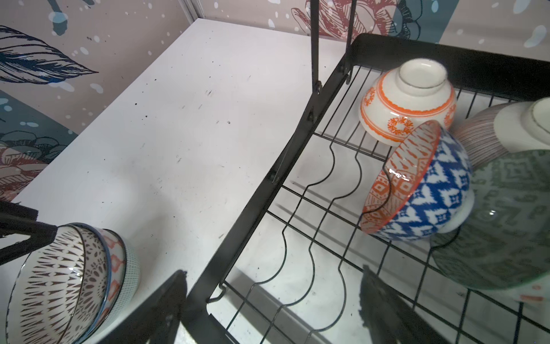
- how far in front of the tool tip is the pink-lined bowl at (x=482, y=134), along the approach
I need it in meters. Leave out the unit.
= 0.13
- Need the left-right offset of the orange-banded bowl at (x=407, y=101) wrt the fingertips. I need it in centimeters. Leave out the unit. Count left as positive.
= -16
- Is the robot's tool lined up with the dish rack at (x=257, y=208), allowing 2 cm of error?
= no
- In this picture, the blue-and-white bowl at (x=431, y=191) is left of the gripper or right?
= right
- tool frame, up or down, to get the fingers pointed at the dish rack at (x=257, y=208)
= down
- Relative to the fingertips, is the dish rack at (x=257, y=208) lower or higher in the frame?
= higher
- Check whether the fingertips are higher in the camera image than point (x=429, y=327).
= yes
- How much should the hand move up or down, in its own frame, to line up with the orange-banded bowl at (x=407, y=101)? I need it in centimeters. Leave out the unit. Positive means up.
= 5
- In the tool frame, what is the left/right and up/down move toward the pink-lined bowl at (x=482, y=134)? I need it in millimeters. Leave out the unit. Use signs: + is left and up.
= (-219, 28)
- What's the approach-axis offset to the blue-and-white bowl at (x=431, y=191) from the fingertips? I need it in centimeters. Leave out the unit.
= 5
